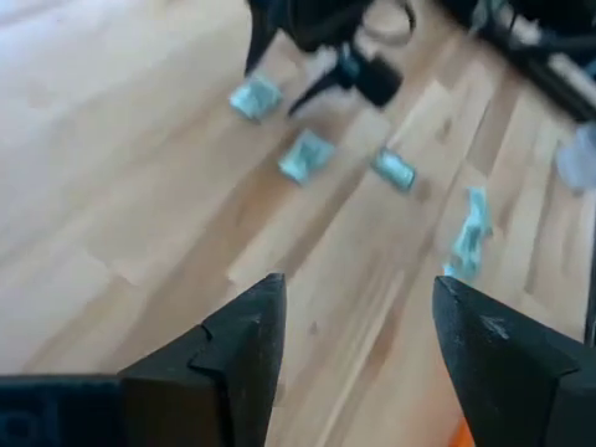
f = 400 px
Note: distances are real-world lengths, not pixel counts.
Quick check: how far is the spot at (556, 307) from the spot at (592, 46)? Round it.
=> 44 cm
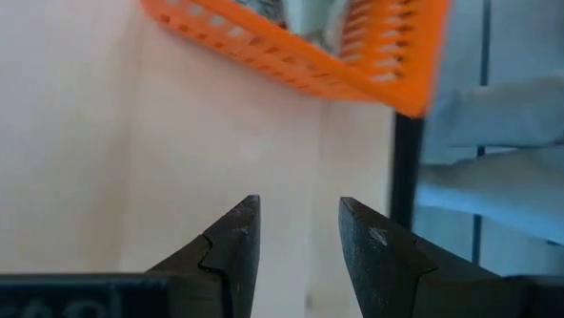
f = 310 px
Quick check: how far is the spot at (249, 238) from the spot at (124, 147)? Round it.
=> 7 cm
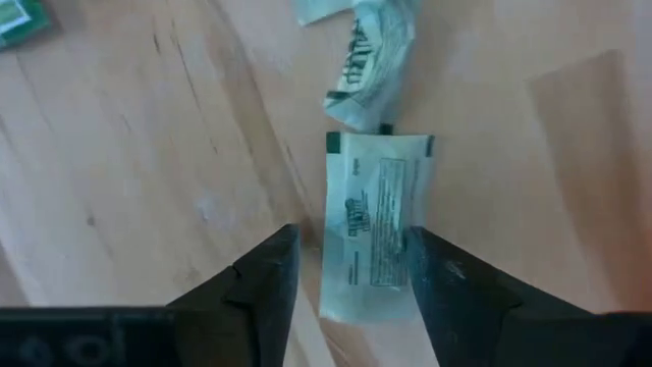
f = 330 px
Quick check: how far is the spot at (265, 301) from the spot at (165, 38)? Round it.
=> 9 cm
